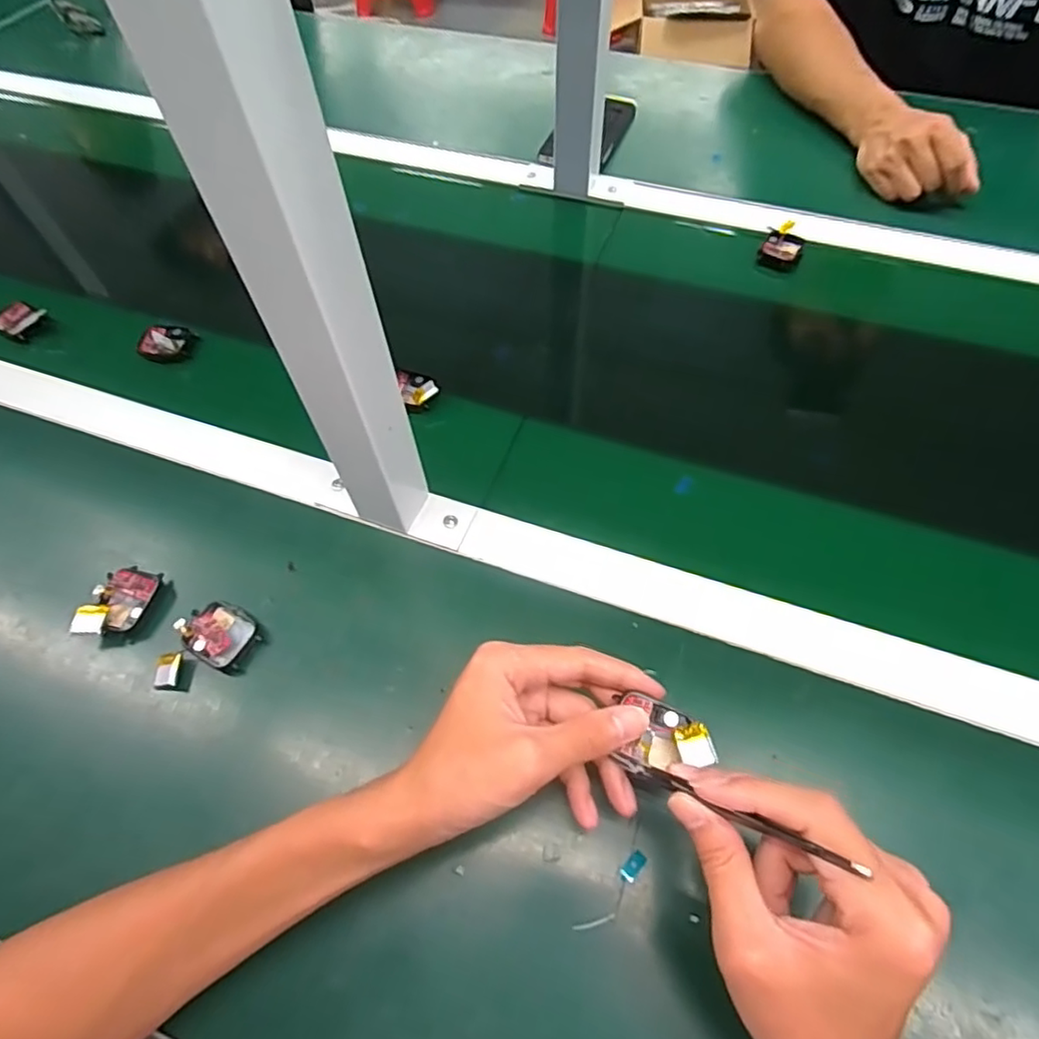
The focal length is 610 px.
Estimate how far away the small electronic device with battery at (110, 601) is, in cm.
41.4
